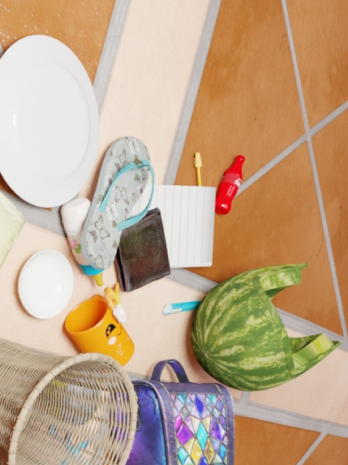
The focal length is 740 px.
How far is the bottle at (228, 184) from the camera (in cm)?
140.7
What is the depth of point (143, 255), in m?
1.224
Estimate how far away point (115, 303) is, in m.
1.187
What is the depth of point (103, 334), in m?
1.156
